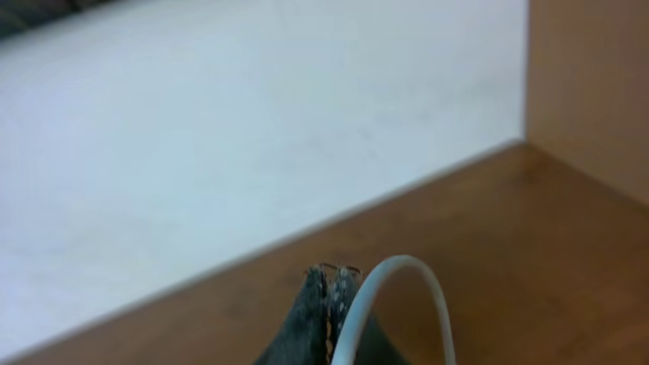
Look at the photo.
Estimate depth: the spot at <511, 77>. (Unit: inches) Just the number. 20.4
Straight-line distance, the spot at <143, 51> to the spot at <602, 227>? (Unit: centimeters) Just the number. 58.6
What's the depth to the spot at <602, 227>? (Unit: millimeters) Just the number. 408
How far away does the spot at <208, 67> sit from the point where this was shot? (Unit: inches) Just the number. 15.2
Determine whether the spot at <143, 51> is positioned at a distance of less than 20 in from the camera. Yes.
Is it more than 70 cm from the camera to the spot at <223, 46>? No.
